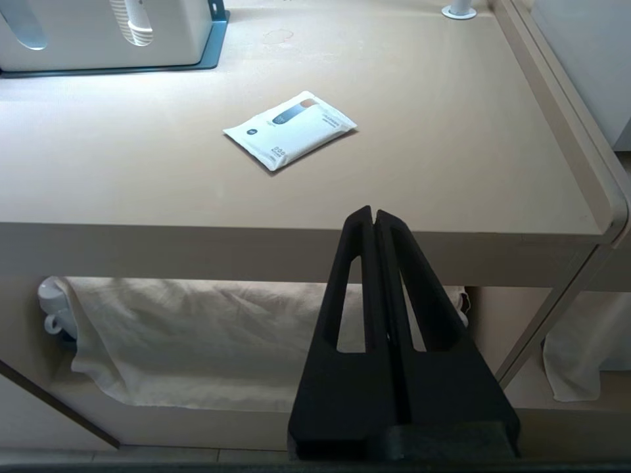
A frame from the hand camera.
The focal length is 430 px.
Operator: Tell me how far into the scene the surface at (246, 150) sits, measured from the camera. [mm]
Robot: About 483 millimeters.
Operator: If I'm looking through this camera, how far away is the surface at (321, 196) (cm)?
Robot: About 43.0 centimeters.
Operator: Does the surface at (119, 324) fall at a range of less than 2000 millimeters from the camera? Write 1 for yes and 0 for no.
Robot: 1
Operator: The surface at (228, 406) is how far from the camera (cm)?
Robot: About 80.6 centimeters.
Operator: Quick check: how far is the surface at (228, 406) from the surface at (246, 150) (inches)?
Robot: About 21.0 inches.
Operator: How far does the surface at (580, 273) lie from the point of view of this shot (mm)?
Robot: About 443 millimeters.
